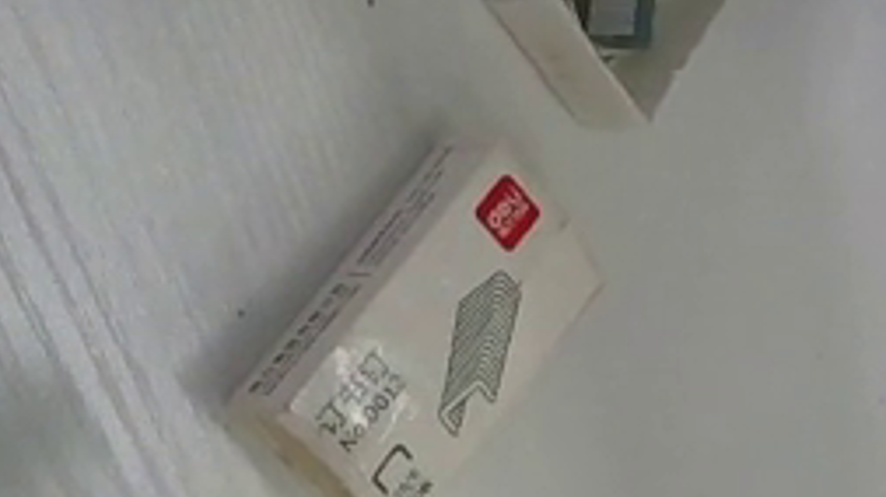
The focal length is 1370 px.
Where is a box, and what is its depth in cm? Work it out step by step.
Position in the image: (428, 334)
Edges: (313, 477), (546, 189)
Size in pixels = √((546 − 313)² + (477 − 189)²) = 370 px
Actual size ≈ 5.4 cm
Depth = focal length × actual size / size in pixels = 1370 × 5.4 / 370 = 20.0 cm
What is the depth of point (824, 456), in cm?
27.9
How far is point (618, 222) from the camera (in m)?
0.232
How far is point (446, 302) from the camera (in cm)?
19.2
